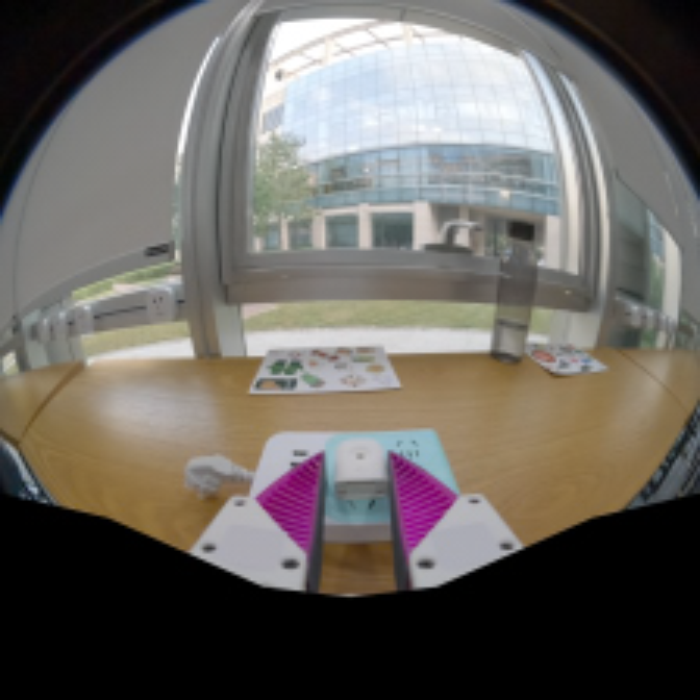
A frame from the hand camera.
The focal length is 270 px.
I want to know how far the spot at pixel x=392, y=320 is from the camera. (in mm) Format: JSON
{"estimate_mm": 612}
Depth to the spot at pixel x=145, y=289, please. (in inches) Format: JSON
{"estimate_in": 17.7}
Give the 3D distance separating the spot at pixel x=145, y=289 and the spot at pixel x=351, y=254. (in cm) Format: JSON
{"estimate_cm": 44.6}
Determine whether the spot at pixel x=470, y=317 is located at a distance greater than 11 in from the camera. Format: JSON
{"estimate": true}
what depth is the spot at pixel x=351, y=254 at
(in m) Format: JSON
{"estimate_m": 0.499}
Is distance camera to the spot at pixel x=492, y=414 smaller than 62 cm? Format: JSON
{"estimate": true}
